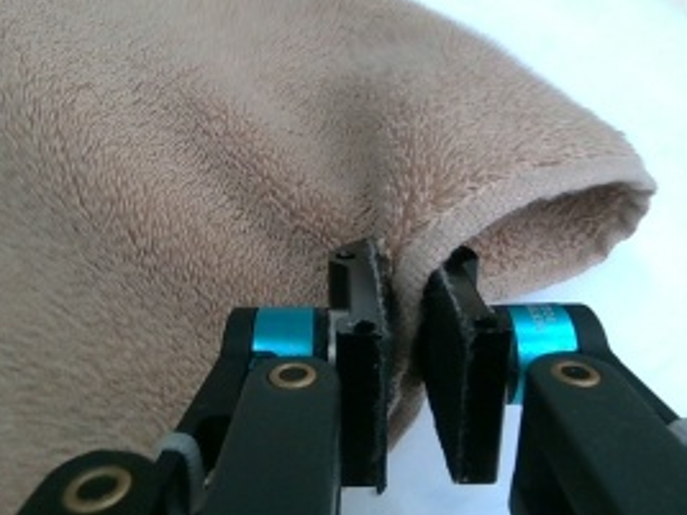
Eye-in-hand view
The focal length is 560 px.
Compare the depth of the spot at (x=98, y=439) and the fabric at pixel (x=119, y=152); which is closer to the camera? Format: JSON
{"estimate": "spot at (x=98, y=439)"}

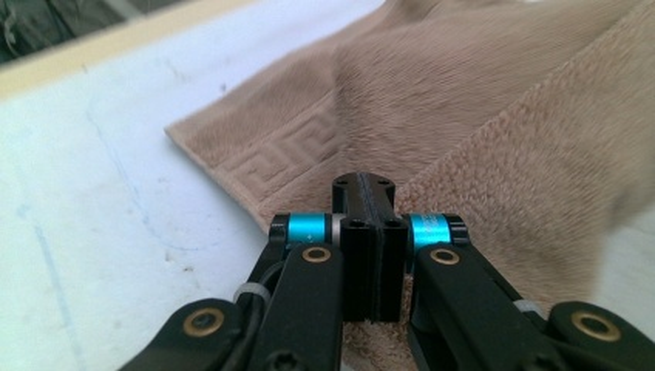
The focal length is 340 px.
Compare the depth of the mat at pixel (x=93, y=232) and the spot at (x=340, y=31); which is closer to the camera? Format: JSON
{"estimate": "mat at pixel (x=93, y=232)"}

